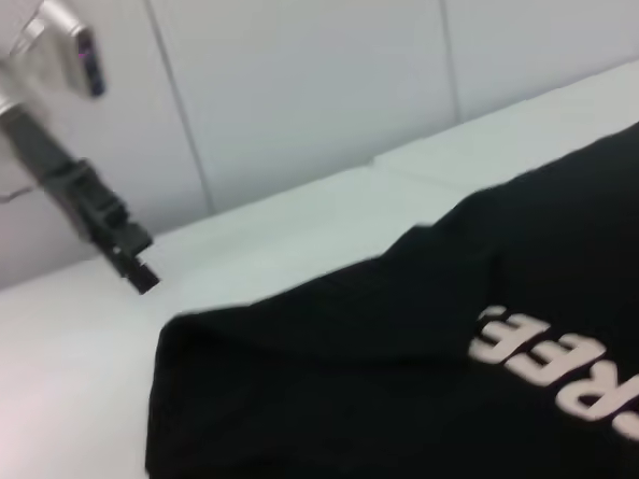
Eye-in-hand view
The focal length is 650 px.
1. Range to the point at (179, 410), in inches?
about 17 inches
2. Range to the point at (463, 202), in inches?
about 26 inches
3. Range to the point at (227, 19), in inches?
about 32 inches
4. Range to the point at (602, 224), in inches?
about 22 inches
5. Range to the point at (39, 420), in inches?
about 18 inches
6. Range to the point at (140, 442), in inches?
about 16 inches
